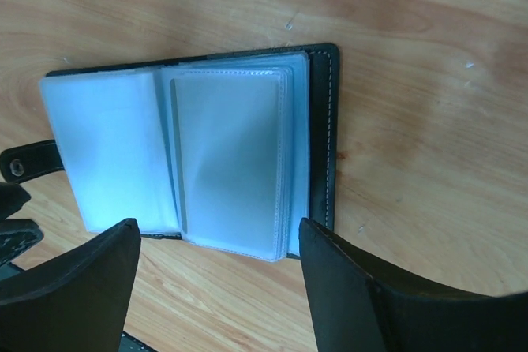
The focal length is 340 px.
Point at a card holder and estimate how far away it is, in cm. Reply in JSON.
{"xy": [239, 219], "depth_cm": 17.5}
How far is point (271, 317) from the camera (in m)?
0.21
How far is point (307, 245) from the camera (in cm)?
13.2
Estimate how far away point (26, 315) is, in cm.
6.4
